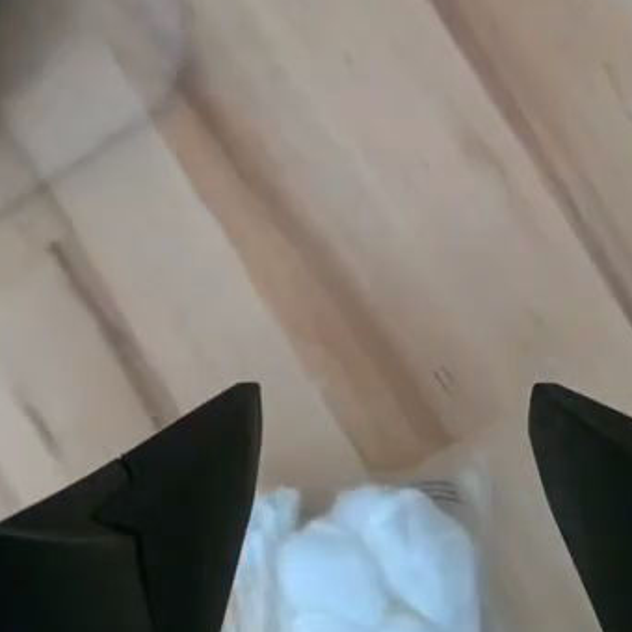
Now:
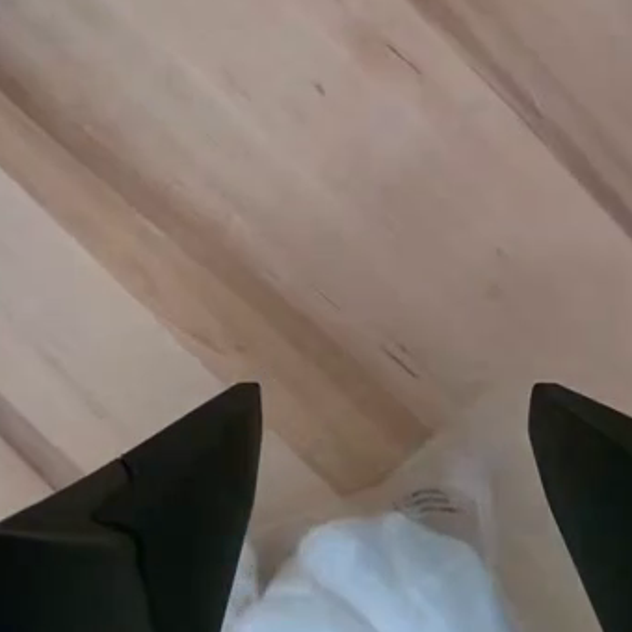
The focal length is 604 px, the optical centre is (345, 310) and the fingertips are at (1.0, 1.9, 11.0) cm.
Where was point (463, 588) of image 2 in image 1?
[454, 555]
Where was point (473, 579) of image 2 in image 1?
[462, 550]
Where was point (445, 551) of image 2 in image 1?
[445, 524]
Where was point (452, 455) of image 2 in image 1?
[464, 462]
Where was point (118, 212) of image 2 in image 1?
[261, 225]
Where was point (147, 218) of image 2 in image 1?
[281, 233]
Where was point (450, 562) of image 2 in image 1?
[448, 533]
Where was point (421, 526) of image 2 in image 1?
[429, 501]
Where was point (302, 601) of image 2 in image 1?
[333, 535]
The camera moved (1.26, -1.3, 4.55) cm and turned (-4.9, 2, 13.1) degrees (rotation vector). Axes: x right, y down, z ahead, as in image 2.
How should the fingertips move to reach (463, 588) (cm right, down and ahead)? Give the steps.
Match in image 1: (454, 555)
Lens distortion: small
With the camera's turn undone = (454, 555) rotated by (4.9, -2, -13.1) degrees = (475, 468)
Shift in y = 468 - 588 = -120 px
Pixels from centre = 468 - 310 = 158 px
Depth = (focal length * move down - pixels from centre * move ahead) / shift = (604 * (-1.3) - 158 * 4.55) / (-120) = (-785.2 - 718.9) / (-120) = -1504.1 / (-120) = 12.5 cm
Right of the camera = (x - centre x) * depth / focal length = (463 - 345) * 12.5 / 604 = 2.4 cm
Down from the camera = (y - centre y) * depth / focal length = (588 - 310) * 12.5 / 604 = 5.8 cm
From the fingertips = (right, down, depth) - fingertips = (2.4, 5.8, 12.5) - (1.0, 1.9, 11.0) = (1.4, 3.9, 1.5) cm
Between the fingers? no
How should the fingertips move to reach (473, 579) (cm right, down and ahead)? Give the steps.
Match in image 1: (462, 550)
Lens distortion: small
With the camera's turn undone = (462, 550) rotated by (4.9, -2, -13.1) degrees = (481, 462)
Shift in y = 462 - 579 = -117 px
Pixels from centre = 462 - 310 = 152 px
Depth = (focal length * move down - pixels from centre * move ahead) / shift = (604 * (-1.3) - 152 * 4.55) / (-117) = (-785.2 - 691.6) / (-117) = -1476.8 / (-117) = 12.6 cm
Right of the camera = (x - centre x) * depth / focal length = (473 - 345) * 12.6 / 604 = 2.7 cm
Down from the camera = (y - centre y) * depth / focal length = (579 - 310) * 12.6 / 604 = 5.6 cm
From the fingertips = (right, down, depth) - fingertips = (2.7, 5.6, 12.6) - (1.0, 1.9, 11.0) = (1.7, 3.7, 1.6) cm
Between the fingers? no
